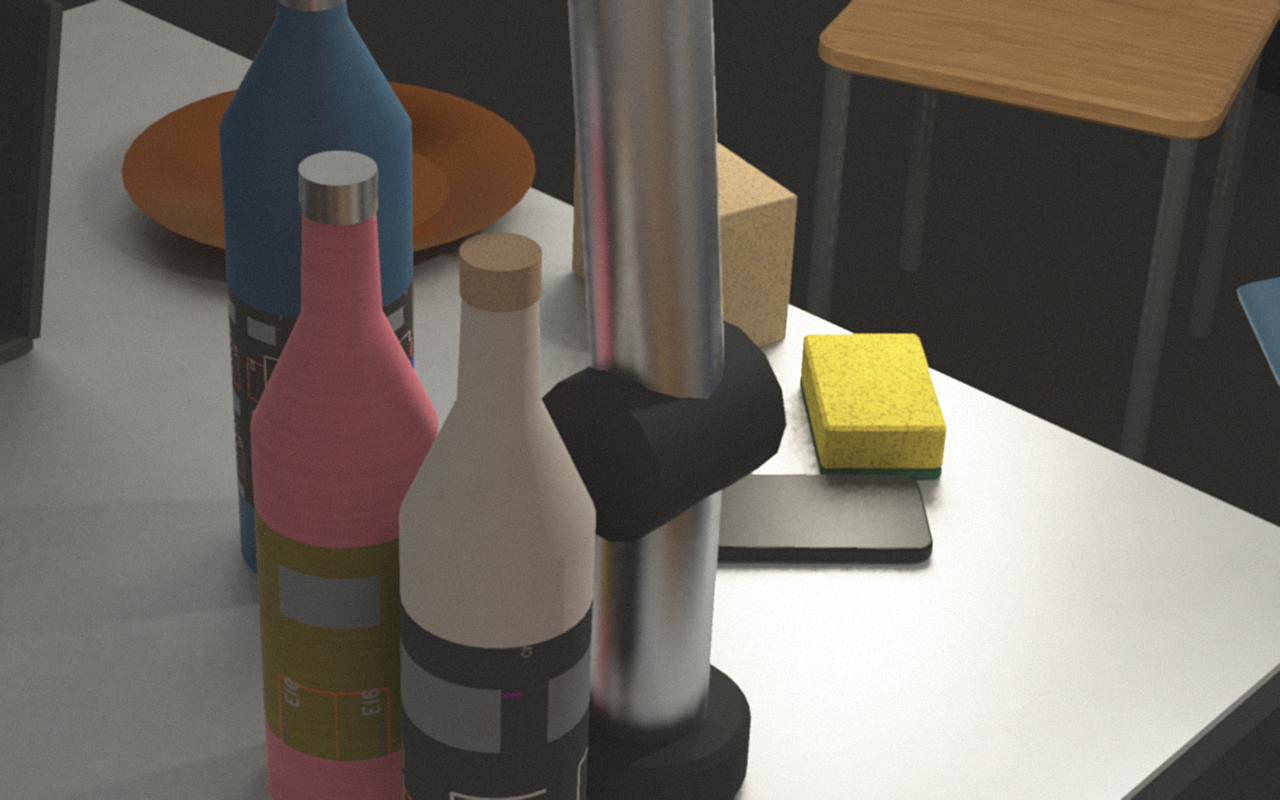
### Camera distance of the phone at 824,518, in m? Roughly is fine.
1.3 m

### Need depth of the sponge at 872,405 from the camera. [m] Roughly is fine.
1.3 m

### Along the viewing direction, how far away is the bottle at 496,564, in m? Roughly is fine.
0.9 m

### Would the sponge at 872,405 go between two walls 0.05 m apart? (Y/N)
N

